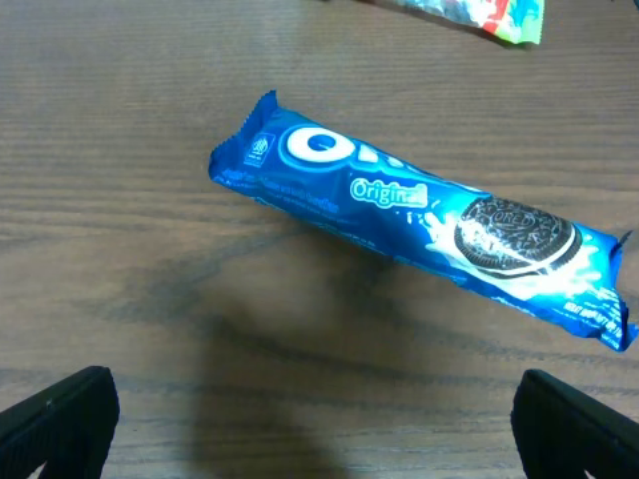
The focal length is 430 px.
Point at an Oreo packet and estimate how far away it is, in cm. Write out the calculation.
Position in the image: (534, 260)
Edges: (235, 134), (619, 297)
Size in the image = √((619 - 235)² + (297 - 134)²) = 417 px
Real size ≈ 17.1 cm
Depth = focal length · real size / size in the image = 430 · 17.1 / 417 = 17.6 cm
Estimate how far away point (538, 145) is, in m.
0.23
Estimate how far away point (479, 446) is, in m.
0.18
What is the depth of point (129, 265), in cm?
21.1
